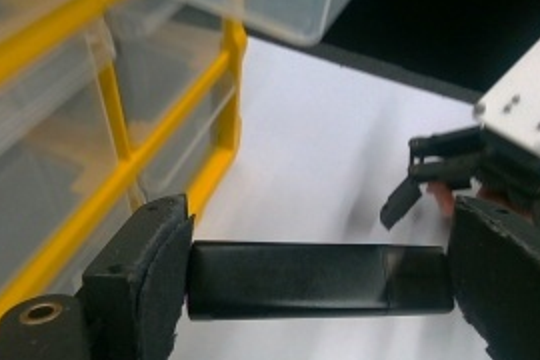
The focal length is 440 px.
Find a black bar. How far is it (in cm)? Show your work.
Position in the image: (255, 281)
Edge pixels: (189, 281), (449, 281)
Size in the image = 449 - 189 = 260 px
Real size: about 5.3 cm
Distance = focal length * real size / size in the image = 440 * 5.3 / 260 = 9.0 cm
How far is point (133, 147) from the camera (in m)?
0.232
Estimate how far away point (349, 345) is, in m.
0.311
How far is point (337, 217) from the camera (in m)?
0.380
